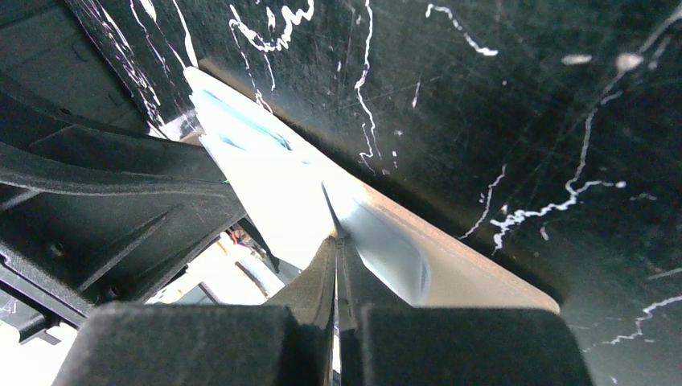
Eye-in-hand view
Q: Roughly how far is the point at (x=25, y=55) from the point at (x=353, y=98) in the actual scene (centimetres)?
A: 31.7 centimetres.
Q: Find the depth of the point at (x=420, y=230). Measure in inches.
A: 3.7 inches.
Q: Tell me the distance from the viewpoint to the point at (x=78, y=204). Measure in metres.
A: 0.131 metres.
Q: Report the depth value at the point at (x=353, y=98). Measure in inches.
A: 3.3 inches.
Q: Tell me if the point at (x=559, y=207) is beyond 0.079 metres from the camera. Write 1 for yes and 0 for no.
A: 0
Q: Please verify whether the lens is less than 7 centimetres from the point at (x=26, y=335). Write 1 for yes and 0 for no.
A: 0
